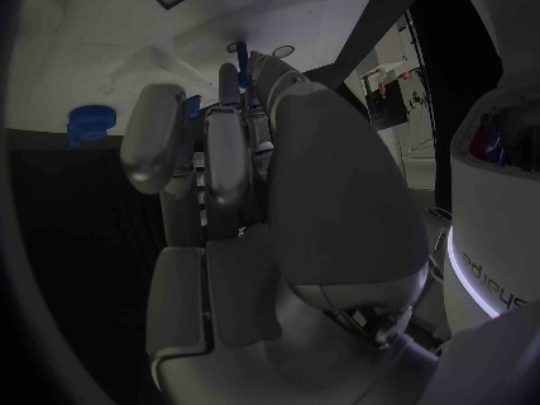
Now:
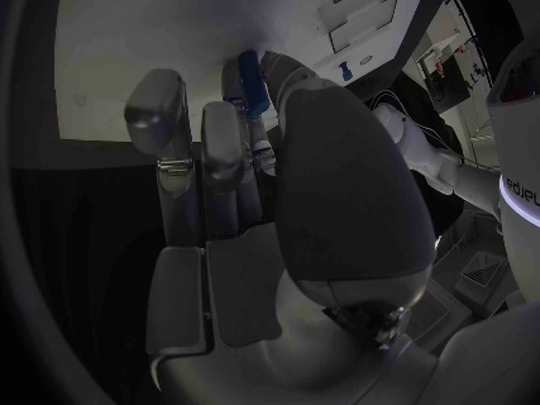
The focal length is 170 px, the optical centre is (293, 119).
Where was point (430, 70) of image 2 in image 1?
[373, 88]
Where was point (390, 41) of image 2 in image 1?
[327, 32]
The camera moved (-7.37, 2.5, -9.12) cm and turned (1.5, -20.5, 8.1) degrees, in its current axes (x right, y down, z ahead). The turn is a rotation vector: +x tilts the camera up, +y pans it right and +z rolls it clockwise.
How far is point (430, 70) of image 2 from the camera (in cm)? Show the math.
In image 1: (373, 88)
Lens distortion: too large to triangulate
Depth ≈ 125.7 cm
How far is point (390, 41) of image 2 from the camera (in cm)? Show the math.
In image 1: (327, 32)
Lens distortion: too large to triangulate
Depth ≈ 23.4 cm
